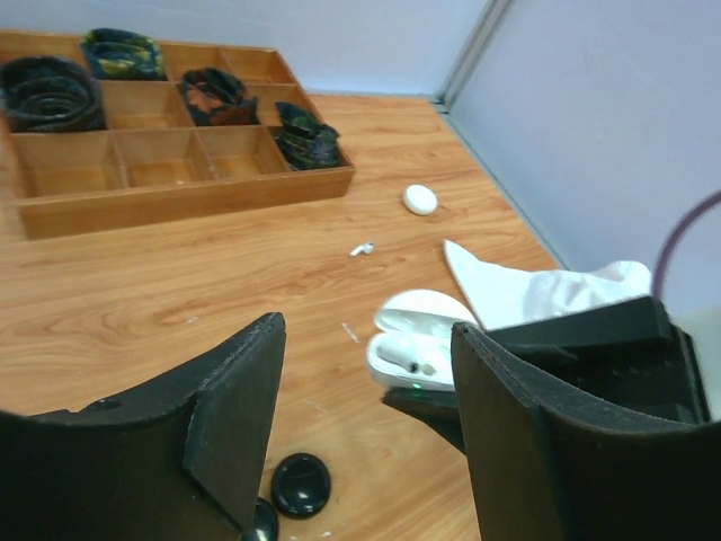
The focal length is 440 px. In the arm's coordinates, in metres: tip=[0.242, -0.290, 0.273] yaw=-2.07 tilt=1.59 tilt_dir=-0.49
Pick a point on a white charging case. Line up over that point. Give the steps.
White charging case: pixel (419, 318)
Spot straight below the gripper: (247, 506)
Gap right in the picture ≈ 0.033 m
Gap up in the picture ≈ 0.031 m
Picture right, in the arm's axes = (cos(yaw), sin(yaw)) = (cos(-2.07), sin(-2.07)) = (-0.479, -0.878)
Picture up, in the arm's axes = (-sin(yaw), cos(yaw)) = (0.878, -0.479)
Move = gap right × picture right + gap up × picture up = 0.033 × (-0.479, -0.878) + 0.031 × (0.878, -0.479) = (0.011, -0.044) m
Goal = tip + move = (0.242, -0.290) + (0.011, -0.044) = (0.253, -0.334) m
Length of the move = √(0.011² + (-0.044)²) = 0.045 m
Lined up already (within 0.02 m)? 0.045 ≥ 0.02, so no
